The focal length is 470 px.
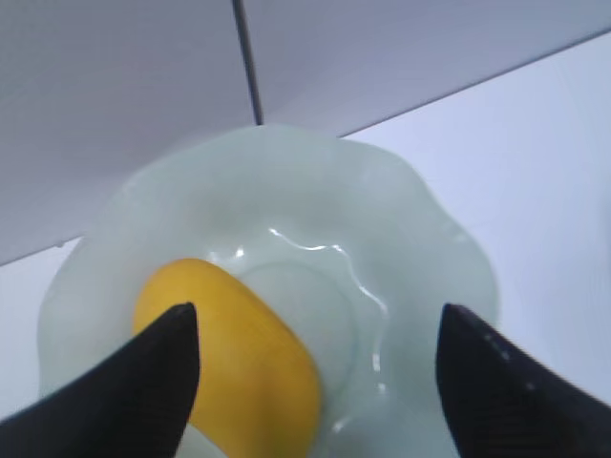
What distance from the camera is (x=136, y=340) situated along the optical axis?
0.320 ft

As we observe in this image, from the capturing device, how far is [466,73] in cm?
31.7

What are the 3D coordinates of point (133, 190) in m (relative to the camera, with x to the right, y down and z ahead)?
(-0.091, -0.012, 0.250)

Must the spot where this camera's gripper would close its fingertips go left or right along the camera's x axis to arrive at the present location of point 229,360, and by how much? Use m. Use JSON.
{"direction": "left", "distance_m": 0.037}

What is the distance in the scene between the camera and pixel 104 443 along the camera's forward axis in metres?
0.071

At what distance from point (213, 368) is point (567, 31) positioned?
1.041ft

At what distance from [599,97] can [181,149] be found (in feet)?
0.922

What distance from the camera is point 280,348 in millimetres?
224

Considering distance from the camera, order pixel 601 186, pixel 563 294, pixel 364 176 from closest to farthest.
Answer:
pixel 364 176
pixel 563 294
pixel 601 186

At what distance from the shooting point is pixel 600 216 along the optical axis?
29.4cm

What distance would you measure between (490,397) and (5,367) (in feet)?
0.903

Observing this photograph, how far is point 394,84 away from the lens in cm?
29.1

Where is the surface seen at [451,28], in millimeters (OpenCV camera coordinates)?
(80, -102, 262)

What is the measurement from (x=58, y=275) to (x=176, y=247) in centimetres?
6.1

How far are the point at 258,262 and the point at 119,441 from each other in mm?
209

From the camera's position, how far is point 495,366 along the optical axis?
3.44 inches

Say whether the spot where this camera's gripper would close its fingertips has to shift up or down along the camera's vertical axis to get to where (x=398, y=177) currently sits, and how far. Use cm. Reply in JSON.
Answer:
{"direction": "up", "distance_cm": 5.3}

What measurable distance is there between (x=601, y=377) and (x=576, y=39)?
0.233m

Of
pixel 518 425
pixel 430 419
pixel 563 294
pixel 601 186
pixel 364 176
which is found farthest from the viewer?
pixel 601 186

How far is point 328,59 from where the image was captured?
240 mm

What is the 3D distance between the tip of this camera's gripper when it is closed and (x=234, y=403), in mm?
108

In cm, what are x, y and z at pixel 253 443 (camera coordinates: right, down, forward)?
(-2.3, 10.3, 21.0)

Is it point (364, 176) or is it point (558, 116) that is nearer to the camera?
point (364, 176)

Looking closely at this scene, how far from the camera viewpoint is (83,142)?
8.99 inches

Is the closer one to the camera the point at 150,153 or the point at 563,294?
the point at 150,153

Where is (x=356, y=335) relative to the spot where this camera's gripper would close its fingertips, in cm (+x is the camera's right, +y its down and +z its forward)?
(2.6, 3.5, 15.0)

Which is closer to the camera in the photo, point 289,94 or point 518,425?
point 518,425
